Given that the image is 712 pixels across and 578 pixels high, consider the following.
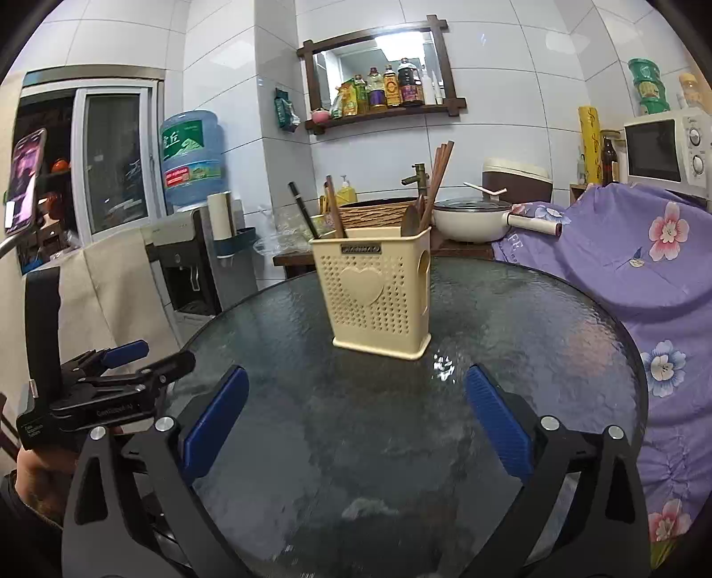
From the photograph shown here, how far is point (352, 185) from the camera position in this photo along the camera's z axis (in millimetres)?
1284

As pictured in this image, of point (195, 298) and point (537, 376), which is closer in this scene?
point (537, 376)

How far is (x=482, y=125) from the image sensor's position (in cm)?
98.0

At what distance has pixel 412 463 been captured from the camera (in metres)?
0.19

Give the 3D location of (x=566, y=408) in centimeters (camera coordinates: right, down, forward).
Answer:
(21.5, 12.4, 19.6)

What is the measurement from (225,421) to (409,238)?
0.23 metres

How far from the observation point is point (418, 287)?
303mm

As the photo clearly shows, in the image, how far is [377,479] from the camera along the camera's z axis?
0.598 feet

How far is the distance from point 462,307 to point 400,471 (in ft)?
1.06

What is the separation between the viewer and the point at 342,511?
15.5 cm

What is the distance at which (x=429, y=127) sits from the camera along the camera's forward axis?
3.489 ft

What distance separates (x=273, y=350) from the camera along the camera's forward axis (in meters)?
0.40

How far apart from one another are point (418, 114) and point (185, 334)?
1467 mm

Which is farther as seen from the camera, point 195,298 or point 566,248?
point 195,298

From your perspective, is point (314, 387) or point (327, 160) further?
point (327, 160)

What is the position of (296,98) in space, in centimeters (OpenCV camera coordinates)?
(-29.2, -92.6, 109.0)

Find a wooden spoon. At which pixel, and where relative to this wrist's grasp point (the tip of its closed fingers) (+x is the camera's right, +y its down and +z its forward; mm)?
(410, 220), offset (62, -114, 181)

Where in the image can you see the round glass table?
(512, 338)

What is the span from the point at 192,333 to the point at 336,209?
100.1 cm
